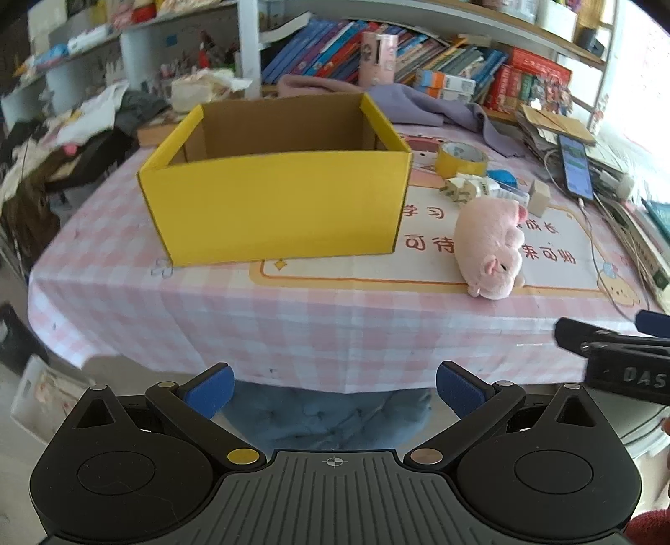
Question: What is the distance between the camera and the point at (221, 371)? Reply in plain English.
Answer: Maybe 122 mm.

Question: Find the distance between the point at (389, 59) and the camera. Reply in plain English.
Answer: Depth: 571 mm.

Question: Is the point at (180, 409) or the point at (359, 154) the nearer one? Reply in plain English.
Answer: That's the point at (180, 409).

